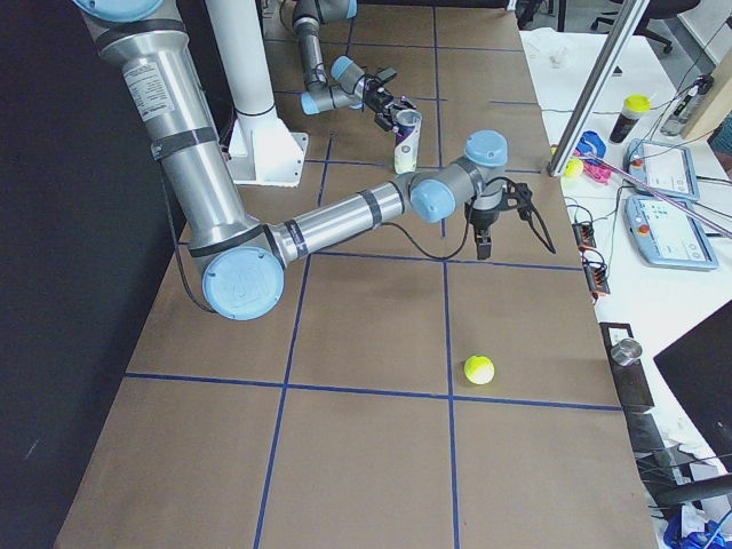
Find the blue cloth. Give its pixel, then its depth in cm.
(590, 142), 168.7 cm
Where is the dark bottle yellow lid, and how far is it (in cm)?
(635, 105), 155.9 cm
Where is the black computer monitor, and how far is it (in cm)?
(700, 361), 87.4 cm
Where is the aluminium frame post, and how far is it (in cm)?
(621, 38), 104.8 cm
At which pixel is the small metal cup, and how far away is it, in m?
(627, 351), 1.085 m
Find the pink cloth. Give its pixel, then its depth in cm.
(601, 173), 157.4 cm
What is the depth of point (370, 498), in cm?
88.4
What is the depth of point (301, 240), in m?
0.80
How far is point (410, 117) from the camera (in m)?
1.32
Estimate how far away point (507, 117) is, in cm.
163.2
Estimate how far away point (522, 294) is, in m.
1.18
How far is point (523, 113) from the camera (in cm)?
164.0
